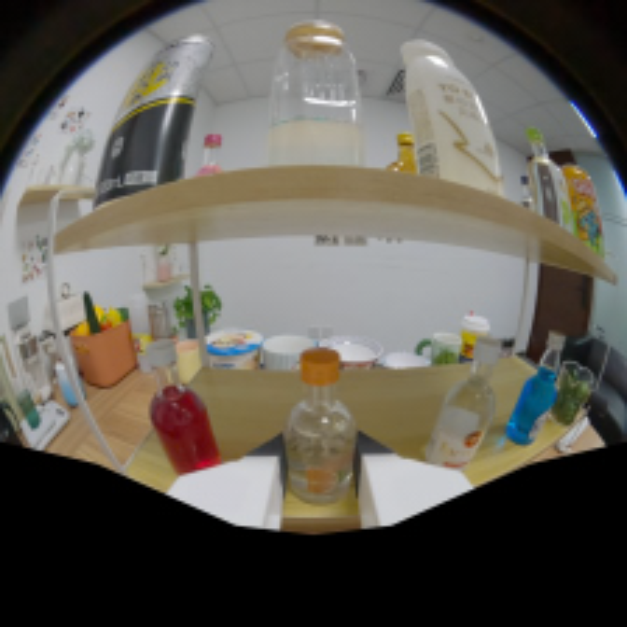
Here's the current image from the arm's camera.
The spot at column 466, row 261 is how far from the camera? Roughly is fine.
Its depth is about 1.9 m.

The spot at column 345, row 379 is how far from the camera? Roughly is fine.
Its depth is about 0.3 m.

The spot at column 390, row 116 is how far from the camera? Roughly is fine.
Its depth is about 1.5 m.

